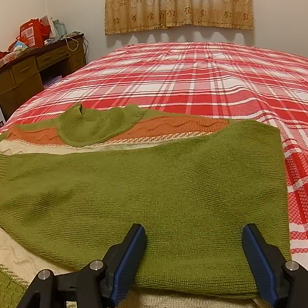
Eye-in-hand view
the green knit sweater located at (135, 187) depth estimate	14.7 centimeters
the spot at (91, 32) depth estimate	184.1 centimeters
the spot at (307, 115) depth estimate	22.9 centimeters
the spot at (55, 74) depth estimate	176.1 centimeters
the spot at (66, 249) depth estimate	10.9 centimeters
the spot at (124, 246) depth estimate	8.9 centimeters
